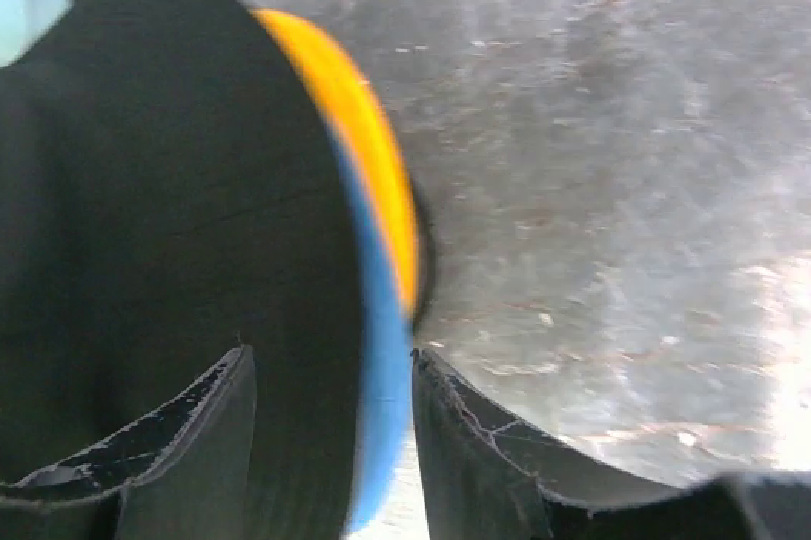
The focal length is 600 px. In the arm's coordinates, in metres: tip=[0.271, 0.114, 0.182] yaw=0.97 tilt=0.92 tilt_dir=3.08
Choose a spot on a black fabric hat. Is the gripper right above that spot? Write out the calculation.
Black fabric hat: at (82, 218)
Where the gripper would land: (529, 296)
Error right in the image: about -0.105 m
Error up in the image: about 0.036 m
Image right, in the arm's axes = (cos(yaw), sin(yaw)) = (cos(0.97), sin(0.97)) = (0.565, 0.825)
Image up, in the arm's axes = (-sin(yaw), cos(yaw)) = (-0.825, 0.565)
Move = error right * image right + error up * image up = -0.105 * (0.565, 0.825) + 0.036 * (-0.825, 0.565) = (-0.089, -0.066) m
New position = tip + move = (0.271, 0.114) + (-0.089, -0.066) = (0.182, 0.048) m
Length of the move = sqrt((-0.089)^2 + (-0.066)^2) = 0.111 m
Lined up (within 0.02 m)? 0.111 >= 0.02, so no
